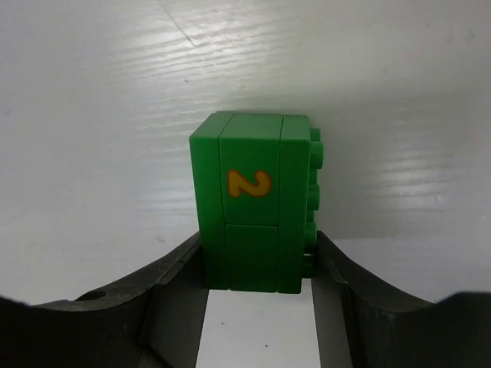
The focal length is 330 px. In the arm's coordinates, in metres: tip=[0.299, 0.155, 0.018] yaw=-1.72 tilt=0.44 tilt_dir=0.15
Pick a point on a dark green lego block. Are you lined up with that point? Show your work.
Dark green lego block: at (252, 243)
Going straight down, the gripper lands at: (260, 236)
Error right in the picture ~ 0.002 m
Error up in the picture ~ 0.014 m (measured in the arm's xy plane; from this camera angle, the point appears below the landing spot)
Picture right, in the arm's axes = (cos(yaw), sin(yaw)) = (cos(-1.72), sin(-1.72)) = (-0.149, -0.989)
Picture up, in the arm's axes = (-sin(yaw), cos(yaw)) = (0.989, -0.149)
Move = error right * picture right + error up * picture up = 0.002 * (-0.149, -0.989) + 0.014 * (0.989, -0.149) = (0.014, -0.004) m
Target = tip + move = (0.299, 0.155) + (0.014, -0.004) = (0.313, 0.151) m
Length of the move = sqrt(0.014**2 + (-0.004)**2) = 0.015 m
Lined up (within 0.02 m)? 0.015 < 0.02, so yes
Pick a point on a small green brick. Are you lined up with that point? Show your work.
Small green brick: at (202, 141)
Going straight down, the gripper lands at: (260, 236)
Error right in the picture ~ -0.013 m
Error up in the picture ~ 0.053 m
Picture right, in the arm's axes = (cos(yaw), sin(yaw)) = (cos(-1.72), sin(-1.72)) = (-0.149, -0.989)
Picture up, in the arm's axes = (-sin(yaw), cos(yaw)) = (0.989, -0.149)
Move = error right * picture right + error up * picture up = -0.013 * (-0.149, -0.989) + 0.053 * (0.989, -0.149) = (0.054, 0.005) m
Target = tip + move = (0.299, 0.155) + (0.054, 0.005) = (0.353, 0.160) m
Length of the move = sqrt(0.054**2 + 0.005**2) = 0.054 m
Lined up (within 0.02 m)? 0.054 >= 0.02, so no
